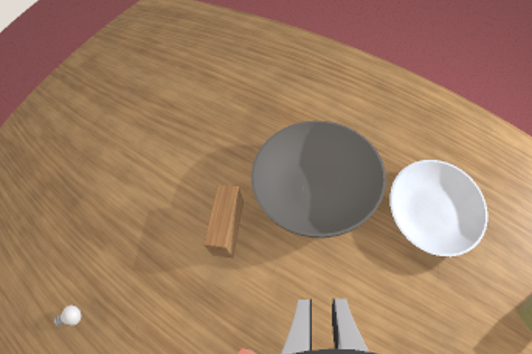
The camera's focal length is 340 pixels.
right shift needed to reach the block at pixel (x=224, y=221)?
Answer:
Nope.
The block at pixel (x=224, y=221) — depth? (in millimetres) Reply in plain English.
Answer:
The range from the camera to the block at pixel (x=224, y=221) is 359 mm.
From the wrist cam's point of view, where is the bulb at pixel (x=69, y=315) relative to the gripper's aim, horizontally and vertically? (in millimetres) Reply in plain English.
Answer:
To line the gripper up with the bulb at pixel (x=69, y=315), it should move 292 mm left and 119 mm down.
